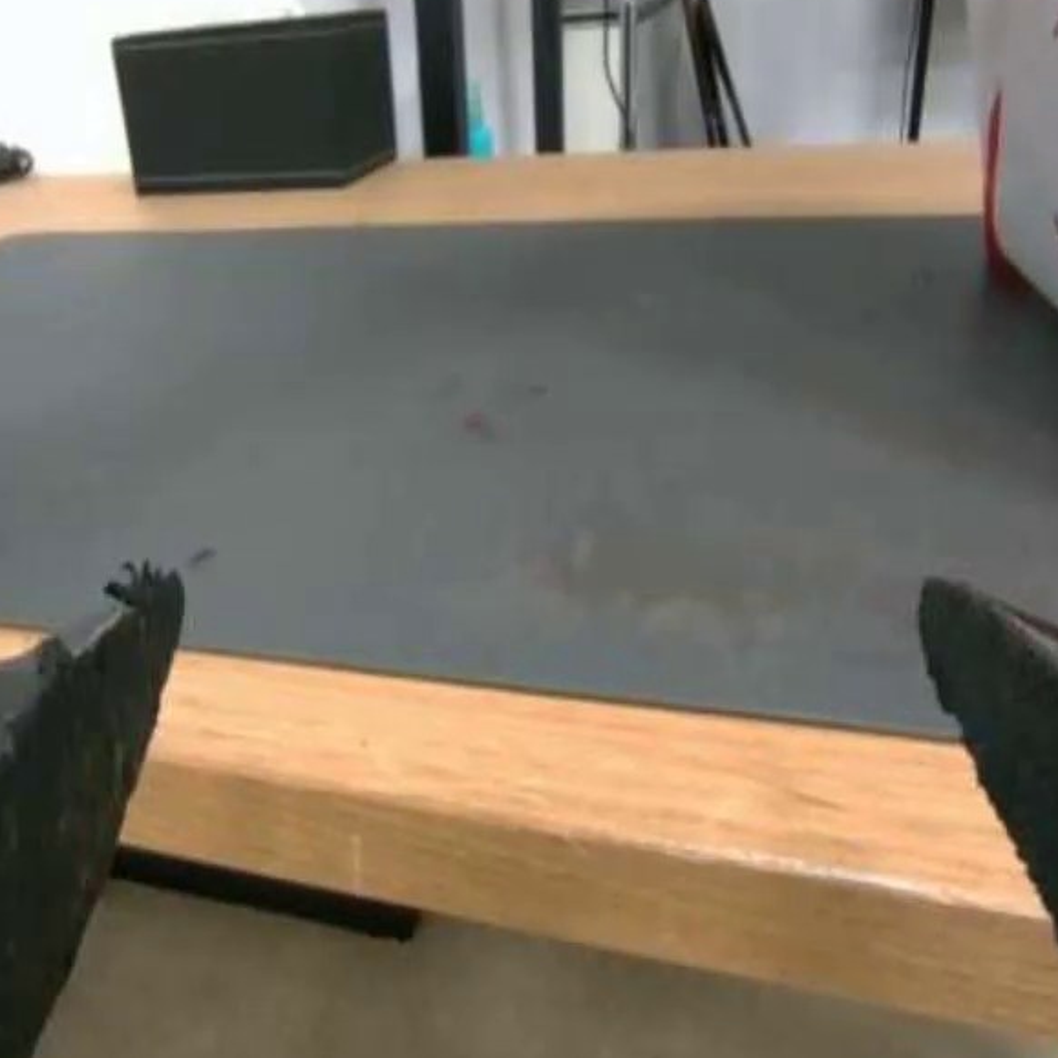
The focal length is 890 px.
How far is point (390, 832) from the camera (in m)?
0.193
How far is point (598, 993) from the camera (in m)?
1.105
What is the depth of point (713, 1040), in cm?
104.4
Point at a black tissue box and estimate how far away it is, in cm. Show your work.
Location: (258, 105)
Edges: (124, 121), (391, 94)
Apparent size = √((391 − 124)² + (121 − 94)²) = 268 px
Physical size ≈ 22.5 cm
Distance = focal length × physical size ÷ apparent size = 890 × 22.5 ÷ 268 = 74.7 cm
